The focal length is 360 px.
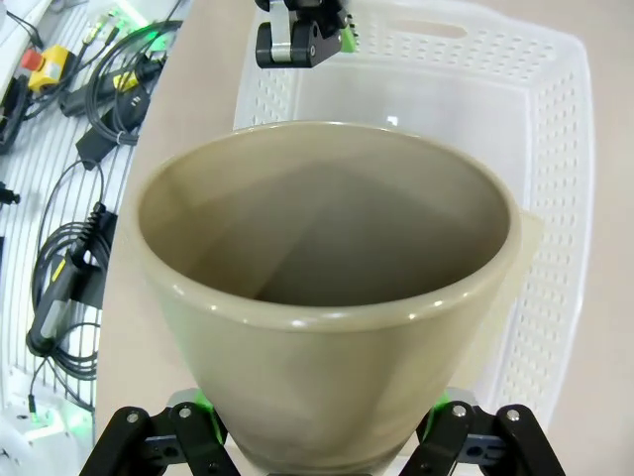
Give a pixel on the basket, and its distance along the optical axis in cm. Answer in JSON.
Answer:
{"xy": [555, 148], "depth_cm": 20.2}

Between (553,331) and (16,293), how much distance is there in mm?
754

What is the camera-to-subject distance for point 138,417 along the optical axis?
0.287ft

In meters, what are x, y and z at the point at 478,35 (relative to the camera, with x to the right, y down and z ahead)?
(0.100, -0.135, 0.181)

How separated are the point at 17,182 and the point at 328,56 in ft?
2.220

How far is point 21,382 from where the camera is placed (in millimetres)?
455

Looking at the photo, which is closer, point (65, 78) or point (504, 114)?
point (504, 114)

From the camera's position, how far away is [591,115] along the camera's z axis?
159 millimetres

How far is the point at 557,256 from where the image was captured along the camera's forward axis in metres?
0.196

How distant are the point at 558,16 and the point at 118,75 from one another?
61.1cm

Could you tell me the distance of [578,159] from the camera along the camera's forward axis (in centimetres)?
17.3

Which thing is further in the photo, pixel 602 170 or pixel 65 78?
pixel 65 78

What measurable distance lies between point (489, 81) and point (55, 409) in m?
0.711

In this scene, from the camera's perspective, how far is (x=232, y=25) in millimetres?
314

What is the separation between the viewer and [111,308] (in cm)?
29.7

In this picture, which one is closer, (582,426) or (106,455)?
(106,455)

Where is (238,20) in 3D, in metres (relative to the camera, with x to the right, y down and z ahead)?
(-0.084, -0.239, 0.313)

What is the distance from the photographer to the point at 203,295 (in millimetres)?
56

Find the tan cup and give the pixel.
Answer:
(327, 298)
